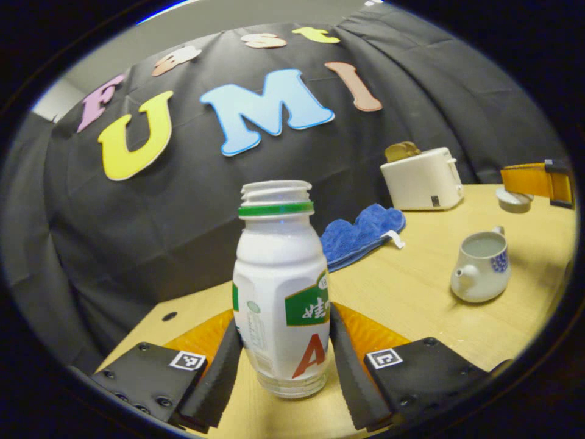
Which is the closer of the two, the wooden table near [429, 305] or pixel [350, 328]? Pixel [350, 328]
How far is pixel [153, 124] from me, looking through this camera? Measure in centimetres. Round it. Roughly 45 cm
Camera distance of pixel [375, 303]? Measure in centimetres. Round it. Roughly 24 cm
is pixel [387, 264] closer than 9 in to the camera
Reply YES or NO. NO
